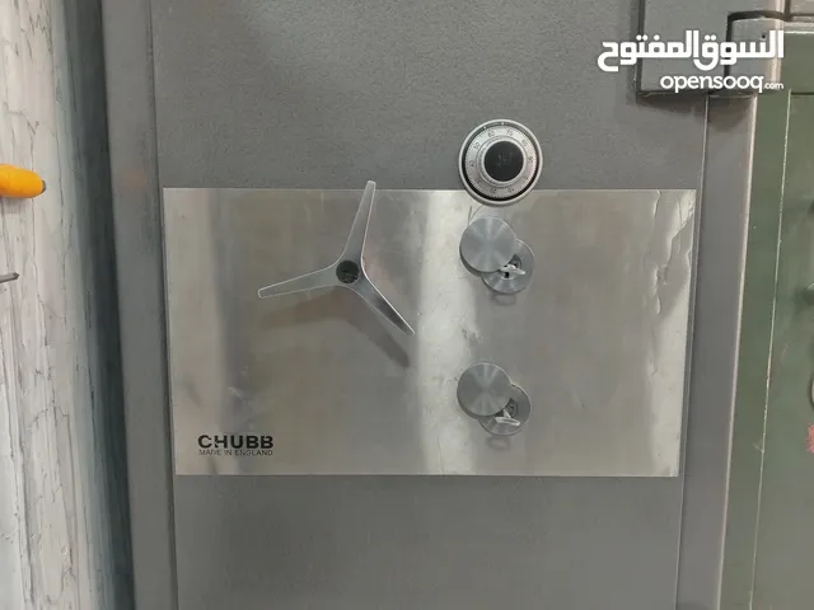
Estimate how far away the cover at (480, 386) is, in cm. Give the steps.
Opposite edges: (483, 361), (483, 418)
Actual size ≈ 5.9 cm
Apparent size = 418 − 361 = 57 px
Focal length ≈ 750 px
Depth = focal length × actual size / apparent size = 750 × 5.9 / 57 = 77.6 cm
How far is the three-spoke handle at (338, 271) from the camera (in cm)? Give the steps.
Opposite edges: (259, 296), (375, 183)
Actual size ≈ 16.3 cm
Apparent size = √((375 − 259)² + (296 − 183)²) = 162 px
Depth = focal length × actual size / apparent size = 750 × 16.3 / 162 = 75.5 cm
